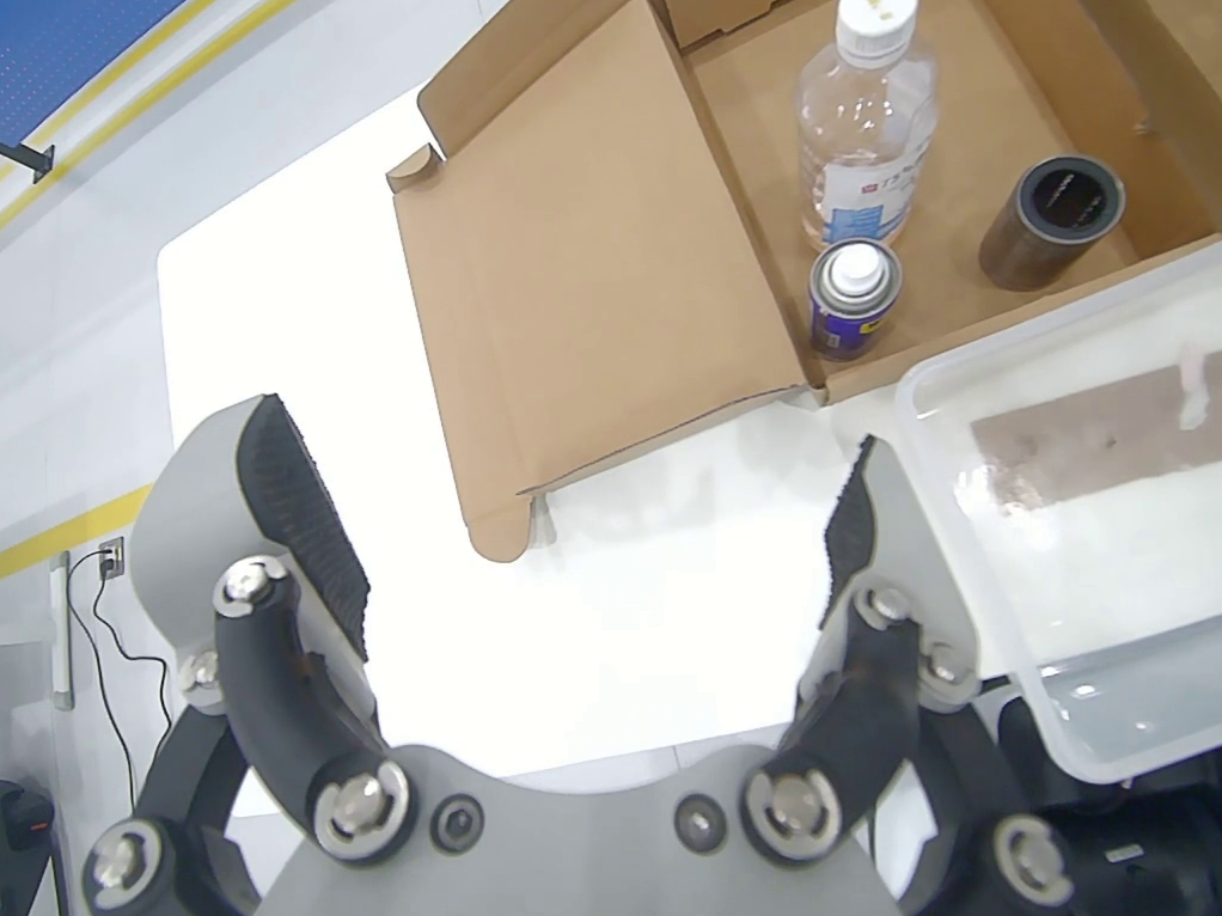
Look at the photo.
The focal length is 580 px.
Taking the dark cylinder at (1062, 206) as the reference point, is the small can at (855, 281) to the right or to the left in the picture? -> left
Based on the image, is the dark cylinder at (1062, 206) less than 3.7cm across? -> No.
